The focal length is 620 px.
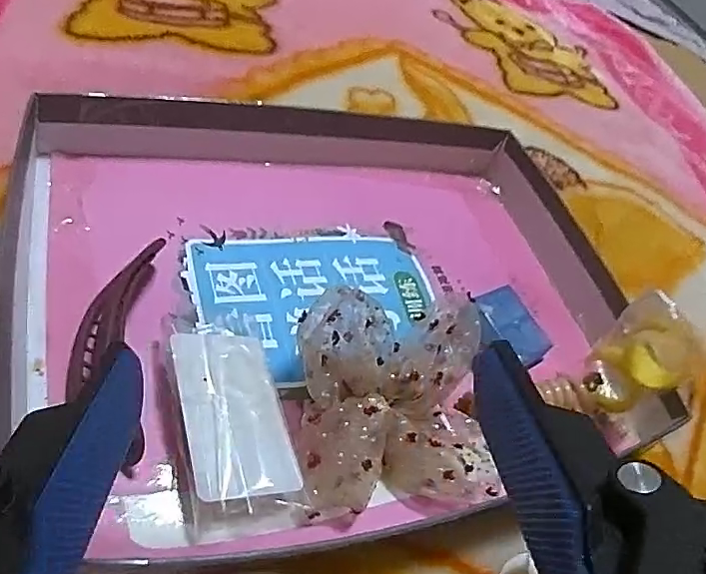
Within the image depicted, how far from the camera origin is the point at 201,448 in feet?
0.685

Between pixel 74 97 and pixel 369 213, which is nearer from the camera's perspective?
pixel 74 97

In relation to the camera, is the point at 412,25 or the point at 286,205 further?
the point at 412,25

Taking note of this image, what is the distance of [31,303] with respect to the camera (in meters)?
0.237

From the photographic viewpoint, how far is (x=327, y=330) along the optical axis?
0.236m

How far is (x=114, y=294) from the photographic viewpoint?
0.240 metres

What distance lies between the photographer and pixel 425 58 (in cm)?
50.7

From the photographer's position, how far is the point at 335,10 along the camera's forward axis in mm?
506

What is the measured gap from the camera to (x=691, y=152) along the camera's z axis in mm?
604

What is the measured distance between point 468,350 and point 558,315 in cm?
11.3

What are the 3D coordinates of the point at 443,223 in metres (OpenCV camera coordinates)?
(0.055, -0.038, 0.369)

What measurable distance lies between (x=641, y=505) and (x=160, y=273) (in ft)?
0.784

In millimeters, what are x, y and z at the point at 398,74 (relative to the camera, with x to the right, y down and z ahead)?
(38, -168, 470)

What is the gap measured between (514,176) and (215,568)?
1.010 feet

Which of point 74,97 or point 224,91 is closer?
point 74,97

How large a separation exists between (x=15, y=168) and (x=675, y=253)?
1.523 feet

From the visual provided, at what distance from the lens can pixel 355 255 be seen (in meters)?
0.320

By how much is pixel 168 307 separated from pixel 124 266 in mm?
30

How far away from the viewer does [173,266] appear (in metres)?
0.278

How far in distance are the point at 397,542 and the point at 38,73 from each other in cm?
32.8

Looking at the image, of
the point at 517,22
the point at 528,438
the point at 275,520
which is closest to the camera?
the point at 528,438

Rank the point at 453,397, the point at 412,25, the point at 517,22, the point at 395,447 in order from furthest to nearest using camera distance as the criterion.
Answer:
the point at 517,22
the point at 412,25
the point at 453,397
the point at 395,447

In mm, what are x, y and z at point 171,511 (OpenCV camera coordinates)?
(-64, 83, 207)
